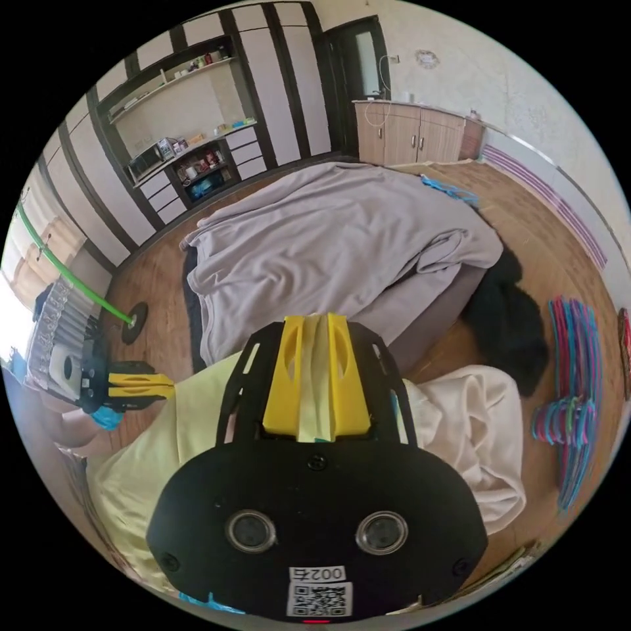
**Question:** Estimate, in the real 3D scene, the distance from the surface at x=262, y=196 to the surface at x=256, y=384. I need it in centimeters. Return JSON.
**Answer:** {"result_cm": 56.6}

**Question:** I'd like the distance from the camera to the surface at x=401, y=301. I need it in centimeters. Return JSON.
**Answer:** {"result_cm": 26.8}

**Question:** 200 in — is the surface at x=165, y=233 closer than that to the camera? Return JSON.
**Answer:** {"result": true}

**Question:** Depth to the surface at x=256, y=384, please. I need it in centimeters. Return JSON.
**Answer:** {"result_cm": 7.2}

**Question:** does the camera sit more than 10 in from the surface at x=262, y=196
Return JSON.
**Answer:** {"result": true}

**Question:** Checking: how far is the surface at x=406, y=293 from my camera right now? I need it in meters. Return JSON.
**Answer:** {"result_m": 0.271}

